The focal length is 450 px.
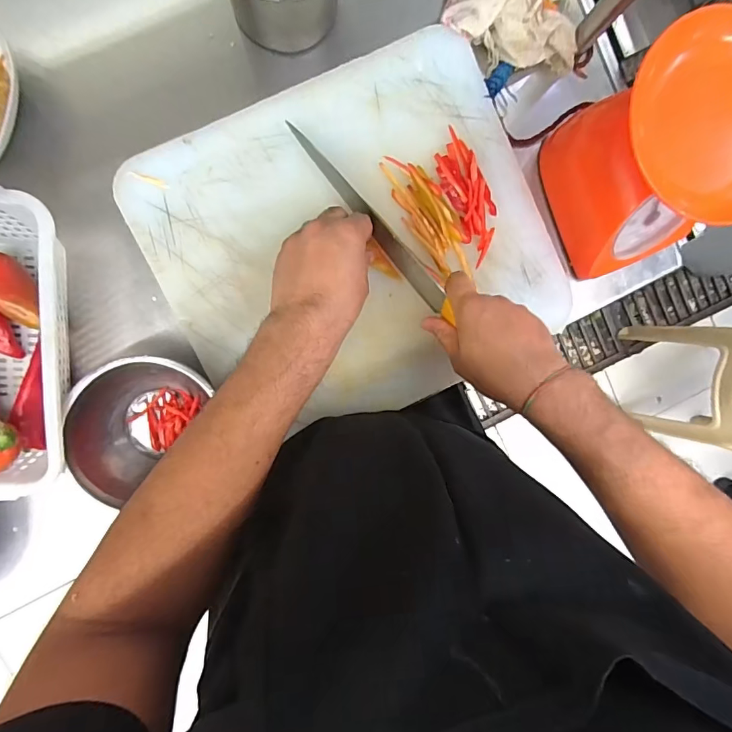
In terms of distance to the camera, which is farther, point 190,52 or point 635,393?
point 635,393

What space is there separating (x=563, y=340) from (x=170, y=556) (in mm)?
1391

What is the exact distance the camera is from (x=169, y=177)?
44.1 centimetres

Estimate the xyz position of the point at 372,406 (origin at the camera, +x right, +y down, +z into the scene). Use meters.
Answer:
(0.007, 0.043, 0.484)

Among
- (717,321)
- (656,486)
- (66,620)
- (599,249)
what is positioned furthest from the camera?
(717,321)

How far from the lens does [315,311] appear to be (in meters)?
0.347

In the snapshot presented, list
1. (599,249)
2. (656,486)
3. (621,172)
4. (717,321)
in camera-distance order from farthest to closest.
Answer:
(717,321)
(599,249)
(621,172)
(656,486)

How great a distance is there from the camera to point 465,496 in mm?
279

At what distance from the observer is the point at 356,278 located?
1.214 feet

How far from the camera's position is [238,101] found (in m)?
0.486

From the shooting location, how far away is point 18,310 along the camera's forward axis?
1.417ft

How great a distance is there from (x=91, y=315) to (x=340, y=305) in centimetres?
29.3

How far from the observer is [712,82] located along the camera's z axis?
0.343 m

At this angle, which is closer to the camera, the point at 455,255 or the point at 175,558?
the point at 175,558

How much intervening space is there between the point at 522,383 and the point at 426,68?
1.137 ft

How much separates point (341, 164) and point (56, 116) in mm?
289

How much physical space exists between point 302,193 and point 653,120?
31.2 centimetres

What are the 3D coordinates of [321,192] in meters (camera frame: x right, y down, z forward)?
(-0.046, -0.178, 0.460)

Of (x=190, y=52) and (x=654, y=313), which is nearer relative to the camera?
(x=190, y=52)

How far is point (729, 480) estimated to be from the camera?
1500 mm

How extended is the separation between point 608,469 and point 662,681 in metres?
0.196

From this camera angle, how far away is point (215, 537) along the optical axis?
11.80 inches

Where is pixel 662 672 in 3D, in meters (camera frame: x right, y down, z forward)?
(0.098, 0.101, 0.148)
